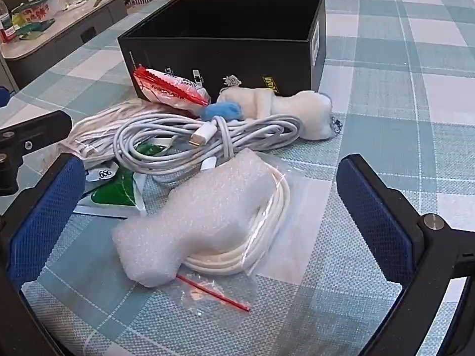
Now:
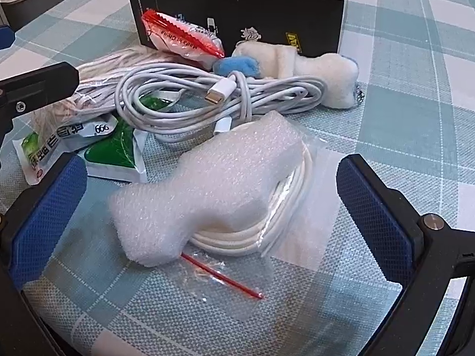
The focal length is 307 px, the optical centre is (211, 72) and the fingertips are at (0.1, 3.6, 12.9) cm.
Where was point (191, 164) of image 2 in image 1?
[179, 198]
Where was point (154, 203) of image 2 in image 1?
[149, 232]
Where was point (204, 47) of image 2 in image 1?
[189, 97]
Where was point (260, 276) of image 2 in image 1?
[247, 292]
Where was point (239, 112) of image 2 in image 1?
[222, 152]
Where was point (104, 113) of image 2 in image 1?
[106, 160]
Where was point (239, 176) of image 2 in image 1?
[218, 205]
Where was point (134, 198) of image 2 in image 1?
[133, 229]
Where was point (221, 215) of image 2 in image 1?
[205, 239]
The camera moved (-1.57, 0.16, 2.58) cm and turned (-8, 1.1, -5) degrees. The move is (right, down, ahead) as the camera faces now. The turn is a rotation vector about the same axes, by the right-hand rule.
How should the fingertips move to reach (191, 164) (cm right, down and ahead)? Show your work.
Same point in image 1: (179, 198)
Lens distortion: too large to triangulate
Depth ≈ 12.9 cm
Right of the camera = (x - centre x) × depth / focal length = (191 - 211) × 12.9 / 307 = -0.8 cm
Down from the camera = (y - centre y) × depth / focal length = (164 - 72) × 12.9 / 307 = 3.9 cm
From the fingertips = (right, down, depth) - fingertips = (-0.8, 3.9, 12.9) - (0.1, 3.6, 12.9) = (-0.9, 0.3, 0.0) cm
Between the fingers? yes
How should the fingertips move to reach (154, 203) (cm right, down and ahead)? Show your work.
Same point in image 1: (149, 232)
Lens distortion: too large to triangulate
Depth ≈ 12.1 cm
Right of the camera ≈ -2.5 cm
Down from the camera ≈ 5.6 cm
From the fingertips = (right, down, depth) - fingertips = (-2.5, 5.6, 12.1) - (0.1, 3.6, 12.9) = (-2.6, 2.0, -0.8) cm
Between the fingers? maybe
